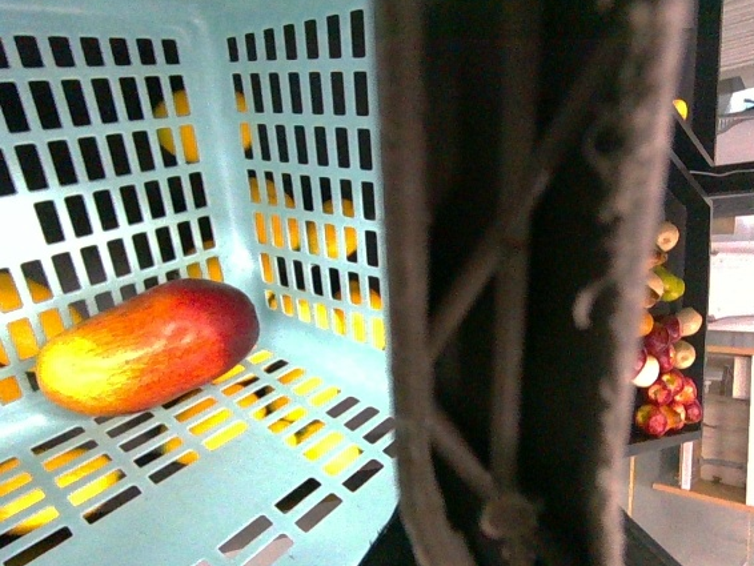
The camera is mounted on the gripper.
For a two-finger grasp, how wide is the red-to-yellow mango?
My estimate is 54mm.
